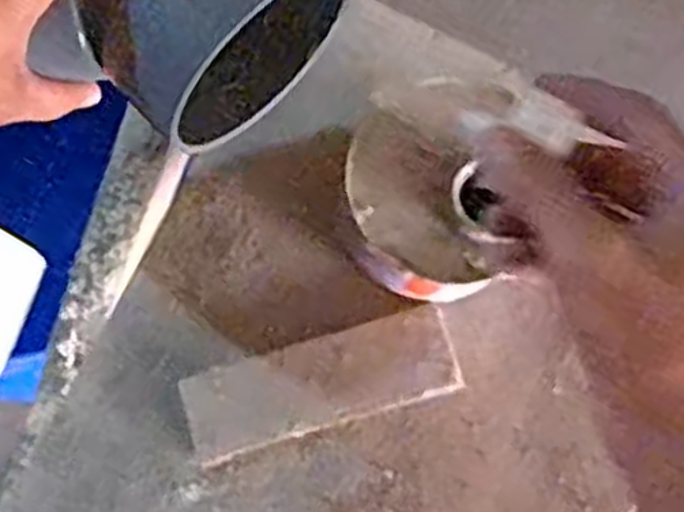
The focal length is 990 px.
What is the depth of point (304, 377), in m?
0.51
